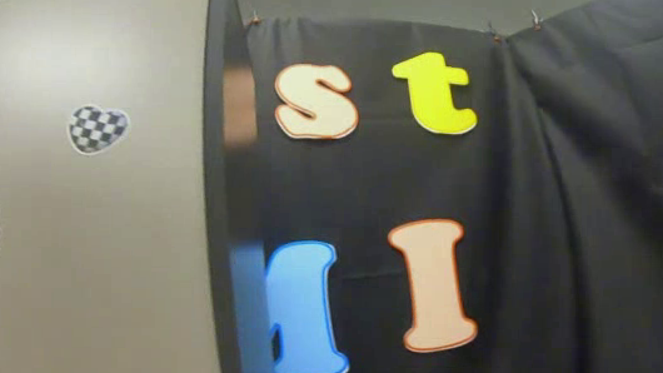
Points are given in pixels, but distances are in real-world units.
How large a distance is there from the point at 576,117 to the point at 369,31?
1.854ft

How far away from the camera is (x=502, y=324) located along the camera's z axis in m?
0.751

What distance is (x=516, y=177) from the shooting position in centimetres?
86.5

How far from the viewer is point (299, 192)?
80.4 cm

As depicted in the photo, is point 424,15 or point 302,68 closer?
point 302,68

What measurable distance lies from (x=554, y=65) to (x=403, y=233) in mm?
641

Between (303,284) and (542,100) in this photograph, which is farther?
(542,100)

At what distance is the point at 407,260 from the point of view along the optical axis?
0.792m

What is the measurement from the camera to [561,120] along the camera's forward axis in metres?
0.842

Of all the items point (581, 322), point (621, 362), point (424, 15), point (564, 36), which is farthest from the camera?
point (424, 15)

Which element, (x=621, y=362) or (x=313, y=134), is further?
(x=313, y=134)

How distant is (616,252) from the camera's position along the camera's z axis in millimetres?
645

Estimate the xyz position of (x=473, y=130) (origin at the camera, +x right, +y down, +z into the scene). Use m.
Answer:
(0.343, -0.170, 0.937)

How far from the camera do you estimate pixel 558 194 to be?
0.809 m

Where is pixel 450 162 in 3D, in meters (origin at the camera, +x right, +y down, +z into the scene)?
(0.271, -0.073, 0.892)

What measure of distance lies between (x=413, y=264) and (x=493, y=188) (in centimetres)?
29.1

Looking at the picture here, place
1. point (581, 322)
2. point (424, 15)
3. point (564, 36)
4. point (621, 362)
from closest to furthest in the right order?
point (621, 362), point (581, 322), point (564, 36), point (424, 15)

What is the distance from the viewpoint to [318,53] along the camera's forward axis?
0.949 meters

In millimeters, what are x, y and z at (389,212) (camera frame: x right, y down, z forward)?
(121, 58, 825)

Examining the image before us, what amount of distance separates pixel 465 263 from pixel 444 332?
0.568 feet

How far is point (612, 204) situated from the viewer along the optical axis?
0.678m

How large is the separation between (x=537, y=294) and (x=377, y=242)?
0.374 m

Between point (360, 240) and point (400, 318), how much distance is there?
195 mm
